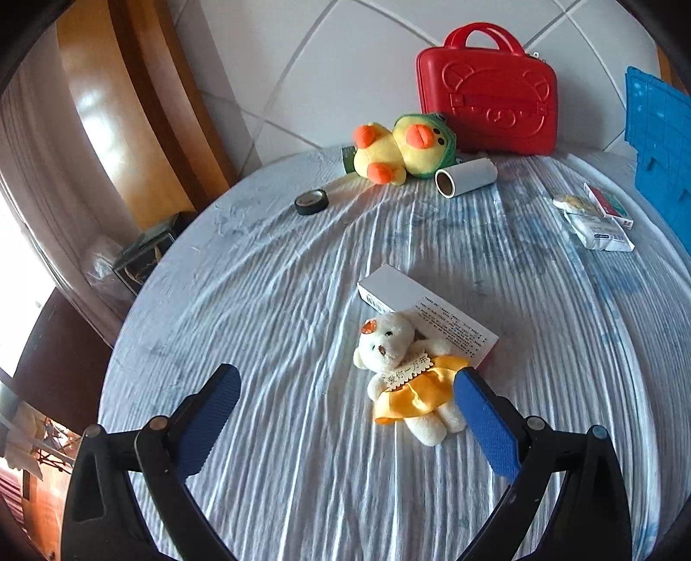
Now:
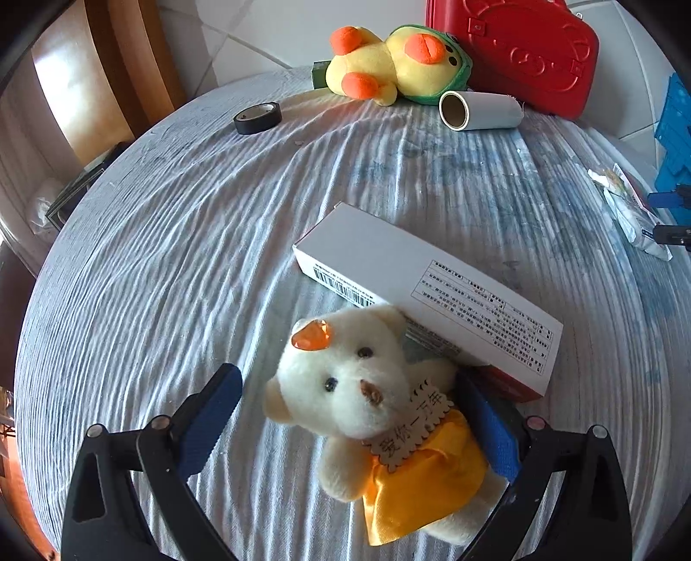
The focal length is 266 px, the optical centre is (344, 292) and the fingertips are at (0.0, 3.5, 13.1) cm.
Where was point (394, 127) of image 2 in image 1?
[406, 203]
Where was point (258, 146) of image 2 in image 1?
[317, 225]
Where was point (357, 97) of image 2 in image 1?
[378, 182]
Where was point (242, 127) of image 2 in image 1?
[303, 210]
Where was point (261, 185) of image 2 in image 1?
[328, 253]
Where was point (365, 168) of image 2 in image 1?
[390, 237]
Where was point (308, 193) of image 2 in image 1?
[358, 257]
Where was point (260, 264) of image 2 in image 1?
[337, 298]
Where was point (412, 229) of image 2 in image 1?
[417, 277]
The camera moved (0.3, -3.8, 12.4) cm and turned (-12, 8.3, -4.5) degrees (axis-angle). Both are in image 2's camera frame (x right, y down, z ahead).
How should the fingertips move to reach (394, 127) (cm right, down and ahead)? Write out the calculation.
Same point in image 1: (406, 203)
Lens distortion: too large to triangulate
Estimated depth ≈ 22.5 cm
Right of the camera ≈ 5.0 cm
Down from the camera ≈ -16.4 cm
Offset = (right, down, depth) - fingertips = (5.0, -16.4, 22.5) - (0.0, 3.5, 13.1) = (5.0, -19.9, 9.4) cm
Between the fingers? no
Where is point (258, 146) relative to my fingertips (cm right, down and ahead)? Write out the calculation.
Same point in image 1: (317, 225)
Lens distortion: too large to triangulate
Estimated depth ≈ 22.5 cm
Right of the camera ≈ -8.5 cm
Down from the camera ≈ -14.5 cm
Offset = (right, down, depth) - fingertips = (-8.5, -14.5, 22.5) - (0.0, 3.5, 13.1) = (-8.5, -18.0, 9.4) cm
Between the fingers? no
